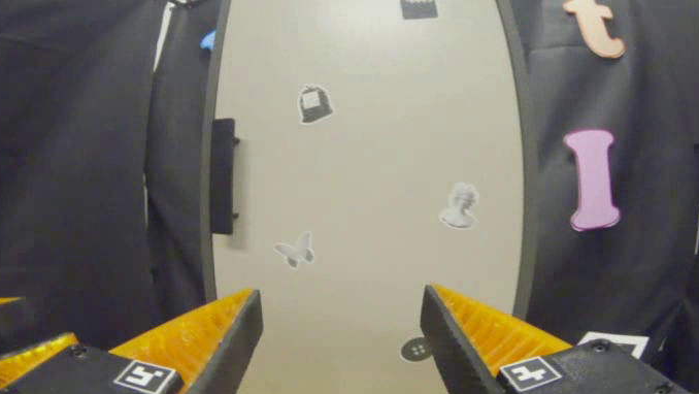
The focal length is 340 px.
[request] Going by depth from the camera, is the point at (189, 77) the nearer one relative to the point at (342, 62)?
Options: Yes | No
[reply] No
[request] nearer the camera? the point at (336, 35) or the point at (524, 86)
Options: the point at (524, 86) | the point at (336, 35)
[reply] the point at (524, 86)
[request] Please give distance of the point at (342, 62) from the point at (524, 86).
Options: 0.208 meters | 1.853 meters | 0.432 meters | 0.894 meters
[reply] 0.208 meters
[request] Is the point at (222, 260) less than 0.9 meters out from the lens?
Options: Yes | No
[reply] Yes
